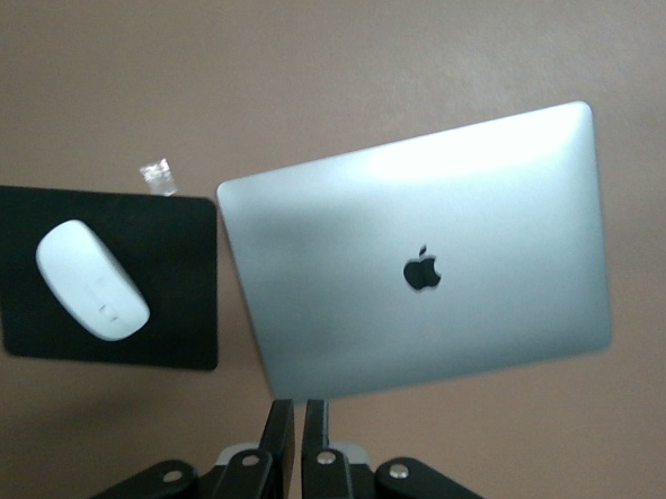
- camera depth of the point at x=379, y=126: 0.35 metres
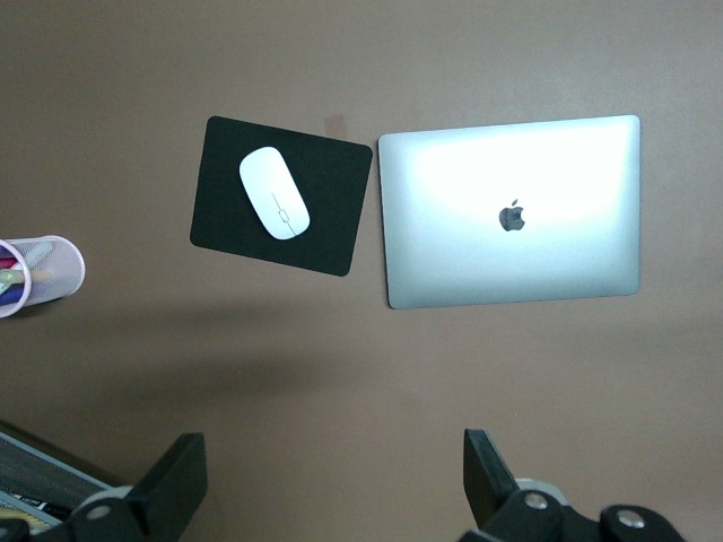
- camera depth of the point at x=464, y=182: 0.52 metres
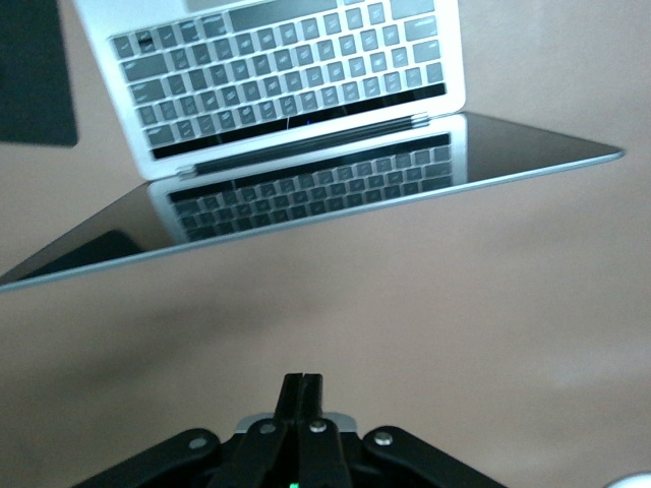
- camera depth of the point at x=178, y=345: 0.43 metres
